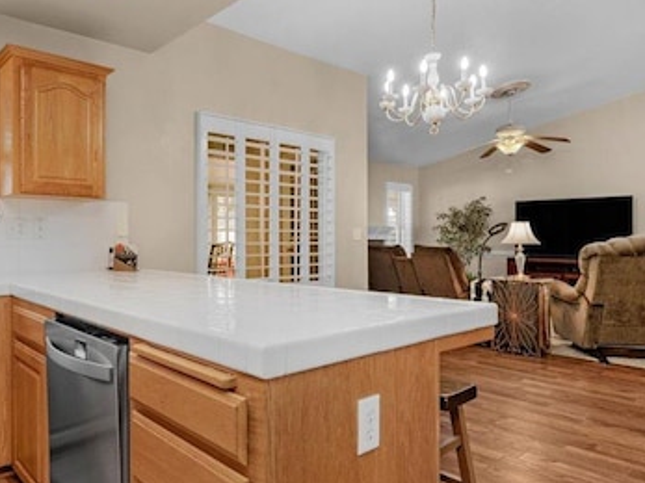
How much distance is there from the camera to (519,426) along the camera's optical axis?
3253 mm

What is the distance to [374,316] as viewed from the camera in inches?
50.0

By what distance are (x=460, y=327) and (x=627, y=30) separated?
5.71 meters

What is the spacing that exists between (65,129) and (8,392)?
143 centimetres

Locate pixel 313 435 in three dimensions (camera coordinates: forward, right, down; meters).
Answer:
(1.00, -0.03, 0.39)

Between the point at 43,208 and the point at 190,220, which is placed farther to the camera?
the point at 190,220

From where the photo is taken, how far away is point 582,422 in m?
3.38

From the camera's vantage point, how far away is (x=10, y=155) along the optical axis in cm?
237

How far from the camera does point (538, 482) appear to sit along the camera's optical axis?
2.55 metres

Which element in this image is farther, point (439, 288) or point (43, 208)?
point (439, 288)

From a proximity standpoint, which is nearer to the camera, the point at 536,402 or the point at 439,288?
the point at 536,402

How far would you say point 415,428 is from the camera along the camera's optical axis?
1295 millimetres

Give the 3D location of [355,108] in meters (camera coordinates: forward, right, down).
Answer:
(5.16, 0.29, -1.38)

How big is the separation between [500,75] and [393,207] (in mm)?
3566

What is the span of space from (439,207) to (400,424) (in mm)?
8610

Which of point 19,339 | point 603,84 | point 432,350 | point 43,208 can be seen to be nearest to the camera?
point 432,350

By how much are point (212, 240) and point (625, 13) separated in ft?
15.3

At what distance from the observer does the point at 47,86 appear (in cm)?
242

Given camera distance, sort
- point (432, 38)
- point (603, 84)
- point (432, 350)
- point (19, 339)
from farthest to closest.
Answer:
point (603, 84)
point (432, 38)
point (19, 339)
point (432, 350)

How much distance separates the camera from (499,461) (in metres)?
2.73

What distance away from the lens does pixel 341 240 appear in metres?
4.98

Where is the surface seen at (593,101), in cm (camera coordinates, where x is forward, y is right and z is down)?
(775, 371, -201)

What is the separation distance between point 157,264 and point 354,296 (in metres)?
2.09
